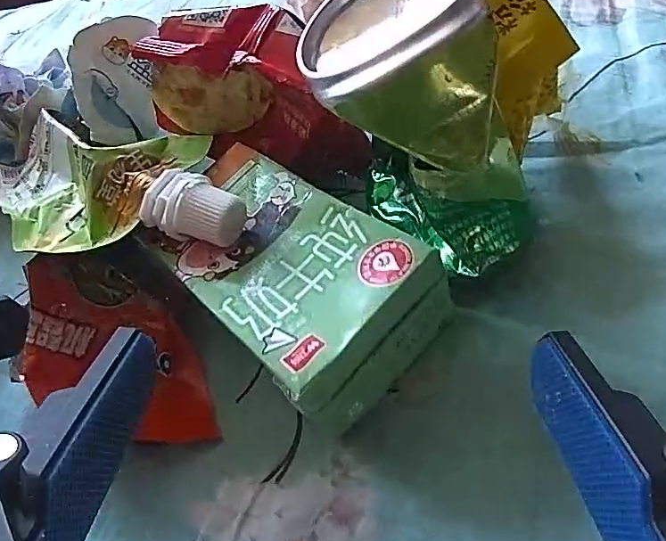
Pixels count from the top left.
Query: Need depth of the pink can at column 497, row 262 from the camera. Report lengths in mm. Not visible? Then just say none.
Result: none
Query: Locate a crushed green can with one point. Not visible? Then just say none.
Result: column 418, row 74
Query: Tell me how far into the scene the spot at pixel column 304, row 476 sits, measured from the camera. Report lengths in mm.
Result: 140 millimeters.
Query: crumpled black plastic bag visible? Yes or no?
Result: No.
